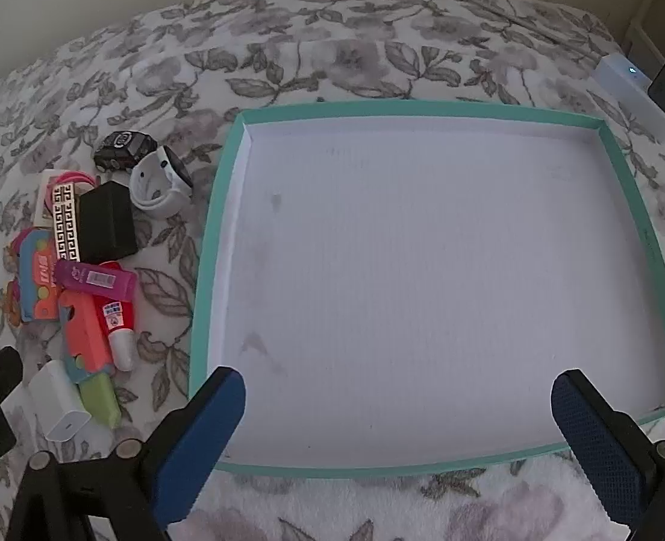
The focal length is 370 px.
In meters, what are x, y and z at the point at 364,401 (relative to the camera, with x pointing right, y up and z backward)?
(0.016, -0.071, -0.194)

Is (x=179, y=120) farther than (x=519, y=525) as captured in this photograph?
Yes

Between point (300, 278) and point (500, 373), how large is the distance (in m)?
0.131

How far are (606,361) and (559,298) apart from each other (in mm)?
53

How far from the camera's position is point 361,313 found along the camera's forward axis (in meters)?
0.213

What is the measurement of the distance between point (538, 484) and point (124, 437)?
0.256 meters

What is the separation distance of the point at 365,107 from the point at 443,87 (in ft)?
0.303

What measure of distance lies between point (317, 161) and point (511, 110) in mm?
150

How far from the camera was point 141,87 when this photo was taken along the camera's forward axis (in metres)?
0.325

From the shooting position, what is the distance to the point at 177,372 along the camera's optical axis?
214 mm

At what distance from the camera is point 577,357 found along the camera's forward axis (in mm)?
186

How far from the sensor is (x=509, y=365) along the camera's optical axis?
19.0cm

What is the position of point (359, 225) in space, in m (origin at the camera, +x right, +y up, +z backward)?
(0.017, 0.028, -0.235)

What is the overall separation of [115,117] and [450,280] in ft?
1.197

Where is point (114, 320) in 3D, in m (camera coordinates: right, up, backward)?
(-0.145, -0.033, -0.212)

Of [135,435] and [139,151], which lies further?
[139,151]

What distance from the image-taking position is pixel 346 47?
30.1 centimetres

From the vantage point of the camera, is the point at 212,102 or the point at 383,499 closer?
the point at 383,499

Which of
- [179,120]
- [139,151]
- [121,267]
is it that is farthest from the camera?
[179,120]

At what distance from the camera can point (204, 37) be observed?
35.9cm

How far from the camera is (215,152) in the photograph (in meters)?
0.278

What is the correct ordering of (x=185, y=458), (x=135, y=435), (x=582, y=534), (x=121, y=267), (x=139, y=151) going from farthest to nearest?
(x=139, y=151)
(x=121, y=267)
(x=135, y=435)
(x=582, y=534)
(x=185, y=458)

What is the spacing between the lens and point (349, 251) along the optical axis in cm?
22.9
